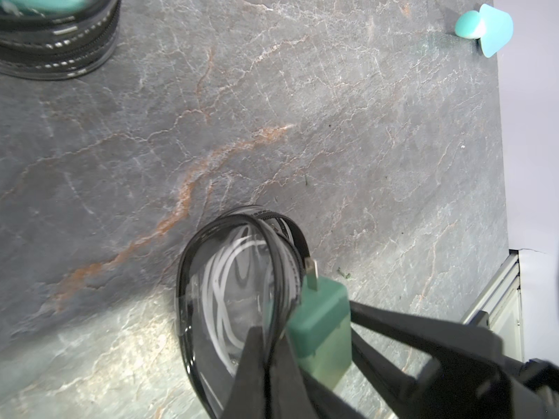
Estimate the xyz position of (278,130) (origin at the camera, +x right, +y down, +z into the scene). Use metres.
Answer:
(-0.001, -0.056, 0.179)

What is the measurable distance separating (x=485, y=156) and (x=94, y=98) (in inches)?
21.54

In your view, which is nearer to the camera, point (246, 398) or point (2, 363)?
point (246, 398)

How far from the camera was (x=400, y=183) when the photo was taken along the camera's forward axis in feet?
0.91

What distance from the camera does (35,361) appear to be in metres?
0.10

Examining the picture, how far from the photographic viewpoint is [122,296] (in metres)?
0.12

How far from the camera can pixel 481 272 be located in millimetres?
428

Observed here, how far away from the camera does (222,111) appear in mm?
152

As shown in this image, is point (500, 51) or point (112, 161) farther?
point (500, 51)

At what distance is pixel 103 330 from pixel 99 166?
3.14 inches

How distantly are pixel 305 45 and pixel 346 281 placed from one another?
0.639 ft

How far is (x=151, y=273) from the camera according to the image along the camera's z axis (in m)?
0.13

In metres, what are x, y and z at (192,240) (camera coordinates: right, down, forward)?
(-0.053, 0.018, 0.139)

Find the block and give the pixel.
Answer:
(320, 318)

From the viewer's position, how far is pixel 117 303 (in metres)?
0.12

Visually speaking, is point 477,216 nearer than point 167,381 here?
No

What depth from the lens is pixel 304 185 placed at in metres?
0.20

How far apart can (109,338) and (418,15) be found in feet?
1.38
